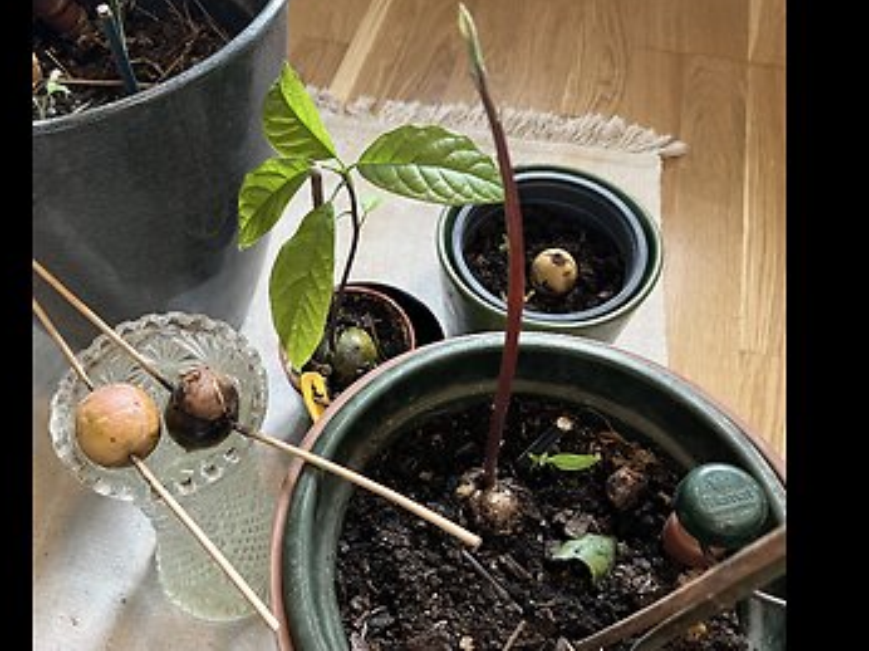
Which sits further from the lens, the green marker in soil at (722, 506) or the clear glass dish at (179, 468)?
The clear glass dish.
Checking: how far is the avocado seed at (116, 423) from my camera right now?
Roughly 73.1 cm.
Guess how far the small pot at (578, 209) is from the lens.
Roughly 97.5 cm.
